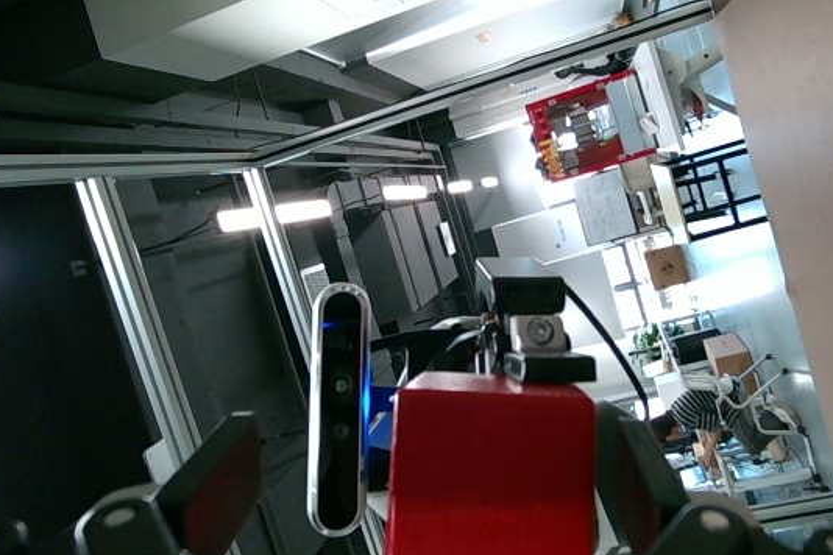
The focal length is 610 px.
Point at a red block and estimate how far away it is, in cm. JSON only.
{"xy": [490, 484], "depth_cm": 18.0}
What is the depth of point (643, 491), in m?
0.120
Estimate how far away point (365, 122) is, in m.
1.466
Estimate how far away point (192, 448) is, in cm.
103.8
